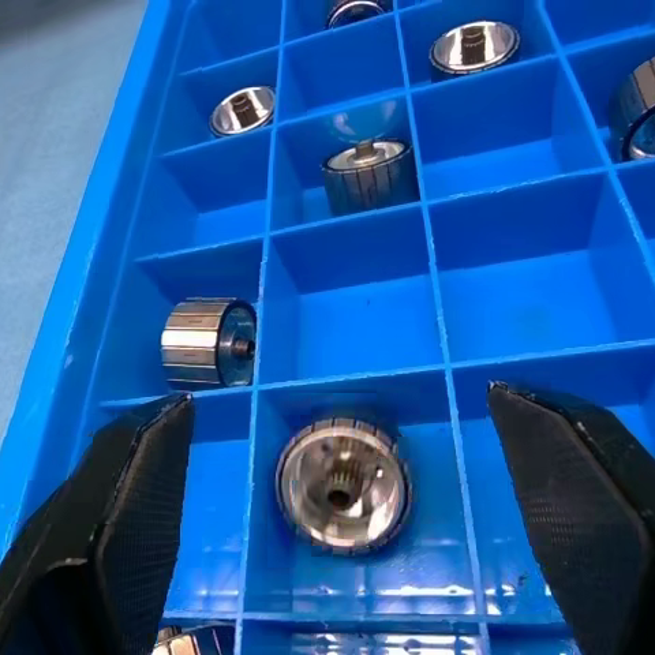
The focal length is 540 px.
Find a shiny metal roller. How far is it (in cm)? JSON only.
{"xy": [341, 481], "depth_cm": 14.4}
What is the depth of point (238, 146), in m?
0.21
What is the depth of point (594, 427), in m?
0.08
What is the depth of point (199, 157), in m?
0.22
